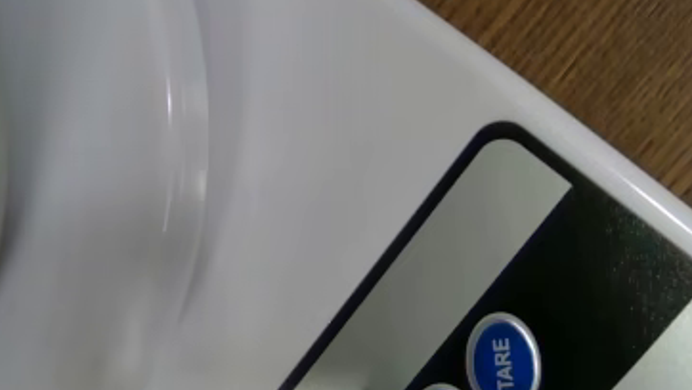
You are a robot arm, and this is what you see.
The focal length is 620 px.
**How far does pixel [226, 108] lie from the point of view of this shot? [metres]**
I'd say 0.098 metres.

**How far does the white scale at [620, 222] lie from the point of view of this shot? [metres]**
I'd say 0.085 metres.

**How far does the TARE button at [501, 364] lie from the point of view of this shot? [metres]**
I'd say 0.090 metres.

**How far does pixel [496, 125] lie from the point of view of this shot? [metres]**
I'd say 0.088 metres.

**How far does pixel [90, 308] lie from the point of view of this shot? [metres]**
I'd say 0.096 metres.

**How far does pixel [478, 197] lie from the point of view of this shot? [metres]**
I'd say 0.089 metres.

